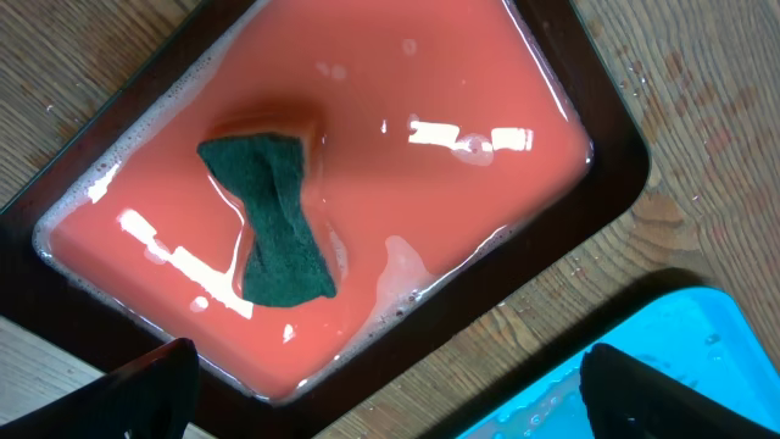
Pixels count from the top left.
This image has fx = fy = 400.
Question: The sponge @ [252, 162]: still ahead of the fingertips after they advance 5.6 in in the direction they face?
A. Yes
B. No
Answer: B

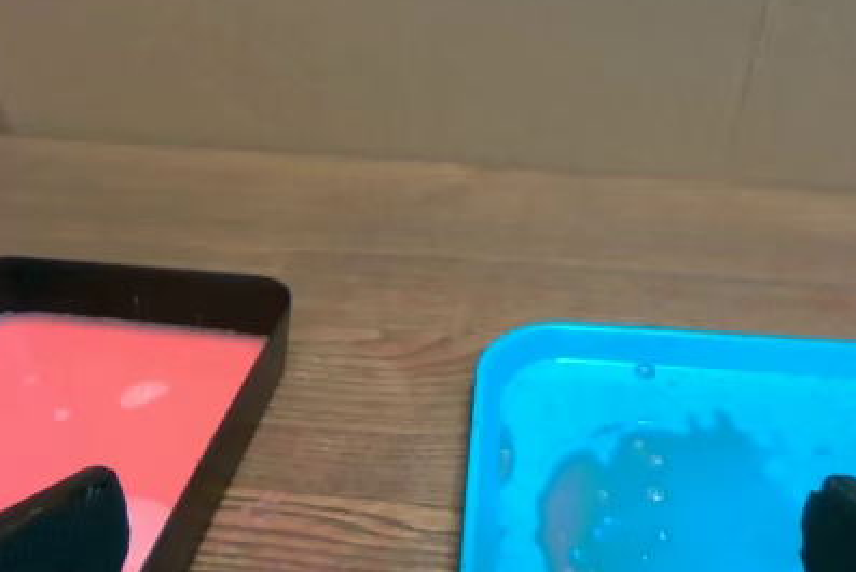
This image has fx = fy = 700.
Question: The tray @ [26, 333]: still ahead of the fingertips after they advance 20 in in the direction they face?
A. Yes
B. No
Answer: B

